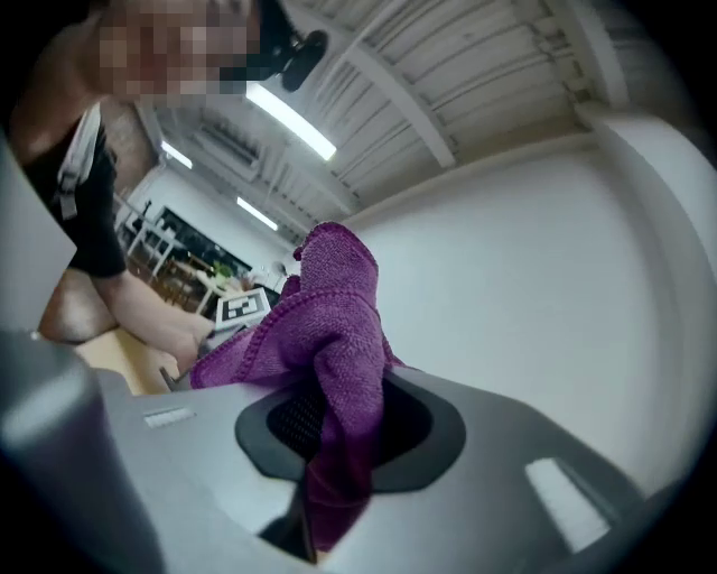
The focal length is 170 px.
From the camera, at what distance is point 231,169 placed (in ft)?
8.543

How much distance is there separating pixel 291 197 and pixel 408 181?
250.9 cm

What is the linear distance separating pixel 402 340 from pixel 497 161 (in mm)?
1509

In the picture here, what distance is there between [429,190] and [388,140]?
0.737 meters

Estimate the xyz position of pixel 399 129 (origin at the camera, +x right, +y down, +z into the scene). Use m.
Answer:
(0.421, -1.545, 1.362)

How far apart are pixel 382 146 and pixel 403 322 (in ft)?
6.136

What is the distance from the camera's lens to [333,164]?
2109mm

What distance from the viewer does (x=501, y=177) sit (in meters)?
0.923

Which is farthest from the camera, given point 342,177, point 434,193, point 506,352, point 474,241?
point 342,177

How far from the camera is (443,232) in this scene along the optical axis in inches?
44.55

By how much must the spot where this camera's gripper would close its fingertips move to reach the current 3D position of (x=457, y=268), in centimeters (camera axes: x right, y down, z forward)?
(59.1, -13.2, 80.7)

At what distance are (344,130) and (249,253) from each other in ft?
10.324

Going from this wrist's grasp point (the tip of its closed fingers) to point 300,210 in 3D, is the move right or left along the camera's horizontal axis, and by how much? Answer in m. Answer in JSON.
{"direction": "left", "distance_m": 1.240}

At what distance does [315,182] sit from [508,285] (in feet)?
8.339

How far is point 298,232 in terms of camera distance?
4002 millimetres

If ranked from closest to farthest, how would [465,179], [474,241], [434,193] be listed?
[474,241] → [465,179] → [434,193]

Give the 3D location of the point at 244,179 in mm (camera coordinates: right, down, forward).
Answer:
(-2306, -2083, 2803)

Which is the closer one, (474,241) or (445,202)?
(474,241)

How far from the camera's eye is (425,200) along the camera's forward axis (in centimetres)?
147.6

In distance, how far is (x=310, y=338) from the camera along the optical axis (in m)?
0.077

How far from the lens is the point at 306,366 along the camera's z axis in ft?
0.264

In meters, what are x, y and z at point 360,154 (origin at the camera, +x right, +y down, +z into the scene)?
(0.029, -1.575, 1.817)

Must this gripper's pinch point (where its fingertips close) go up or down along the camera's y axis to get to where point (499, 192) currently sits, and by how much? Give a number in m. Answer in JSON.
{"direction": "up", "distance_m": 0.673}

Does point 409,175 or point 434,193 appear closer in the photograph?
point 434,193

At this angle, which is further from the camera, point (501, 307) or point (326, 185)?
point (326, 185)

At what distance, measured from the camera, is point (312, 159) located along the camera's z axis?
212.8cm

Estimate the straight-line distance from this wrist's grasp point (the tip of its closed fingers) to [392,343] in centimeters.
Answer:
94.2
